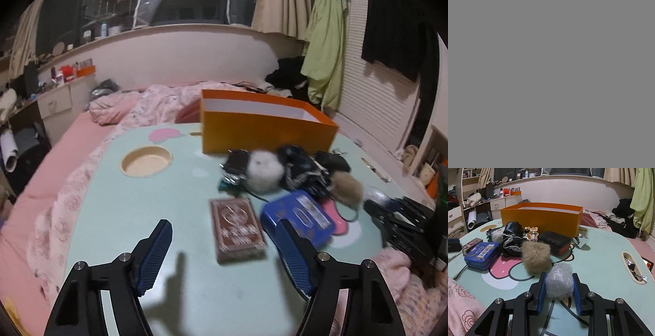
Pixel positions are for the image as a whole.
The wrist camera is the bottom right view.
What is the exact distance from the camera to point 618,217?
3.213ft

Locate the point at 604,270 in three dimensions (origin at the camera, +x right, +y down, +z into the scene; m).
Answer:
(0.088, 0.031, 0.143)

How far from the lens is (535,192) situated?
4.362ft

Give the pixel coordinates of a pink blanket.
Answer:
[456, 297]

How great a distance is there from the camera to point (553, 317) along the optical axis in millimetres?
85

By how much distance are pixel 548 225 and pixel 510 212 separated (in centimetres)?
12.5

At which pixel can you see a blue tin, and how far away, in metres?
(481,255), 0.138 metres

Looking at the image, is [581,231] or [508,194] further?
[508,194]

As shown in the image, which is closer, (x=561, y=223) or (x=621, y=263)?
(x=621, y=263)

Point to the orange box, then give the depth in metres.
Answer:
[541, 218], 0.224 metres

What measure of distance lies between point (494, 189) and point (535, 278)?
7.162ft

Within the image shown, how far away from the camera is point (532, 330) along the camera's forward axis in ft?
0.234

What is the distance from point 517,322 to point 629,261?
0.228 meters

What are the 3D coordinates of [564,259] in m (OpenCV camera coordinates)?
(0.022, 0.013, 0.169)

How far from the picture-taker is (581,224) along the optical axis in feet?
1.117

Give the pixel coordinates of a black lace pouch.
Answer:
(512, 238)

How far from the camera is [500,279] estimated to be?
0.126m

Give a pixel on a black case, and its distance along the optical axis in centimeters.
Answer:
(554,242), 16.5 centimeters

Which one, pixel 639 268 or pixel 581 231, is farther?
pixel 581 231

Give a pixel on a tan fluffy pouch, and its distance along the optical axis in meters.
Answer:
(536, 257), 0.129 meters

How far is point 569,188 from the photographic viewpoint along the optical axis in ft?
3.818

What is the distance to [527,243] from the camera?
152 mm

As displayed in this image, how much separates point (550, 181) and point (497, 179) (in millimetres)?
1286
